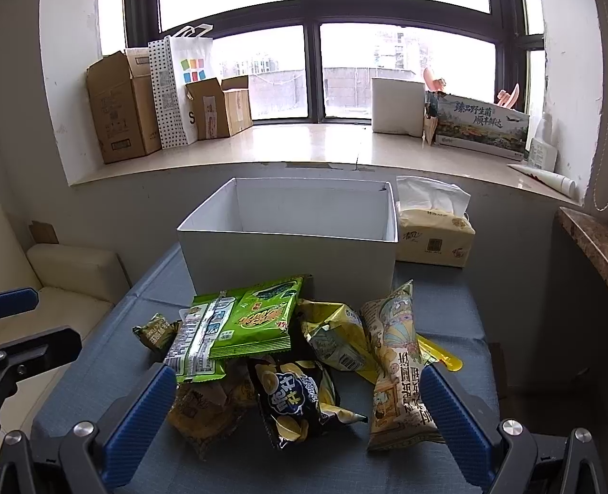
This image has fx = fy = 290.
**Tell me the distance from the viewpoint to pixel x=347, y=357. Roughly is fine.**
30 cm

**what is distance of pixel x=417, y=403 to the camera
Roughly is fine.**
22 cm

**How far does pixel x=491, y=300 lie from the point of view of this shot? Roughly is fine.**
63 cm

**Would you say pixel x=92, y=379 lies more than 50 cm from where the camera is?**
No

